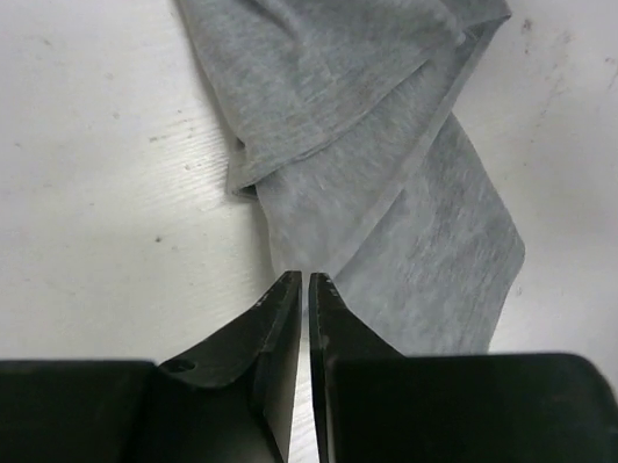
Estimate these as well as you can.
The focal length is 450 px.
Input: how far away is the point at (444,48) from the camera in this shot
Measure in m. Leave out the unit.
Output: 0.271
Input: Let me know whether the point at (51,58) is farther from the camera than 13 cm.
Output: yep
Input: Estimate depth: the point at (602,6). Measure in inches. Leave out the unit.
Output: 12.2
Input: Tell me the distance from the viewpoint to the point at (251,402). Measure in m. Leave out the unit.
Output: 0.073
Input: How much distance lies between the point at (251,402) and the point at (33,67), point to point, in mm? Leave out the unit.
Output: 205
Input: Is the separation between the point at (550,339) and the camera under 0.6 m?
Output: yep
